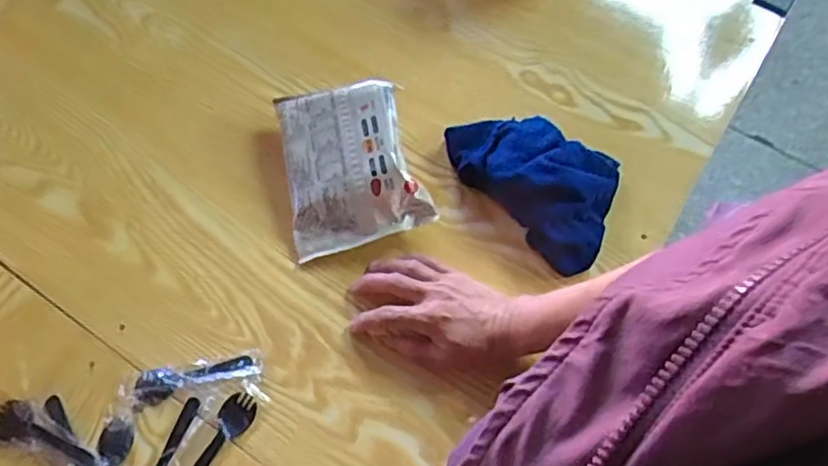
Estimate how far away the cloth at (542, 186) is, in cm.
69.2
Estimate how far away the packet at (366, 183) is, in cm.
69.0
